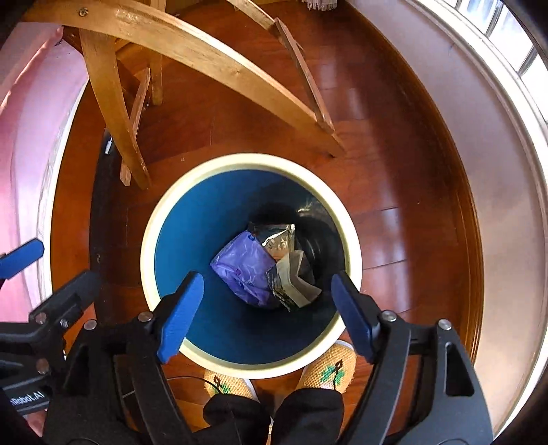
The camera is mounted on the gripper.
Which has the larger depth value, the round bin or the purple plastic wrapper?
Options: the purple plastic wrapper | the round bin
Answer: the purple plastic wrapper
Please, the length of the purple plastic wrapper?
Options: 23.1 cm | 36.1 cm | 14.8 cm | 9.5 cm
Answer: 14.8 cm
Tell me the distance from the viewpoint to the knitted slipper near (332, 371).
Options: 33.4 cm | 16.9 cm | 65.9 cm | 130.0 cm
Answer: 33.4 cm
